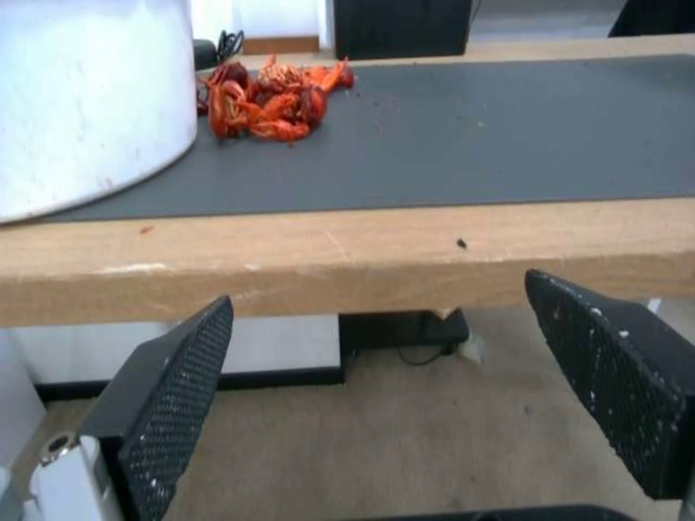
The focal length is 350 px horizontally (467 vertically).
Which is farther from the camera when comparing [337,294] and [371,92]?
[371,92]

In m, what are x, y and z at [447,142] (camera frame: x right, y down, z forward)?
(0.078, -0.071, 0.274)

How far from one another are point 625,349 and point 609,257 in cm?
10.7

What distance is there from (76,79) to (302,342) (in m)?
0.927

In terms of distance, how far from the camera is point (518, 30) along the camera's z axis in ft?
8.775

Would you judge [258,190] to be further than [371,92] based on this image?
No

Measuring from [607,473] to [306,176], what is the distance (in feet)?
3.552

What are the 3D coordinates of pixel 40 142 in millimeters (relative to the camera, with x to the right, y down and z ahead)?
(-160, -47, 181)

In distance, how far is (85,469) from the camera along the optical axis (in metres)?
0.061

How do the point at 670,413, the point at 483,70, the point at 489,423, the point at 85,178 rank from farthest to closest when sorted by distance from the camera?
the point at 489,423 > the point at 483,70 > the point at 85,178 > the point at 670,413

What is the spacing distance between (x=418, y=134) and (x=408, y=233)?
133mm

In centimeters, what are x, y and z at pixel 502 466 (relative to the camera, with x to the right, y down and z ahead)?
(40.9, 40.3, 92.6)

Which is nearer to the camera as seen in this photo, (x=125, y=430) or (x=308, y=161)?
(x=125, y=430)

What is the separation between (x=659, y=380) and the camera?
69mm

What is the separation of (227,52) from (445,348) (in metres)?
0.934

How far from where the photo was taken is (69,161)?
0.193 meters

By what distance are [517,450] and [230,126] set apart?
99.3 cm

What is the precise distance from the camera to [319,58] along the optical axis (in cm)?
62.9

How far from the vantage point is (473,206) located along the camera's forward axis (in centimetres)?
20.0

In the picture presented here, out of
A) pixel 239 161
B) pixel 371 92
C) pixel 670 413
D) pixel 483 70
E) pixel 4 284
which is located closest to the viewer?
pixel 670 413

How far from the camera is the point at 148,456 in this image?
7.2 centimetres

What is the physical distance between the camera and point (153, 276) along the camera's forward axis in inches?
6.44

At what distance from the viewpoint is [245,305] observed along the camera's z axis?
169 millimetres
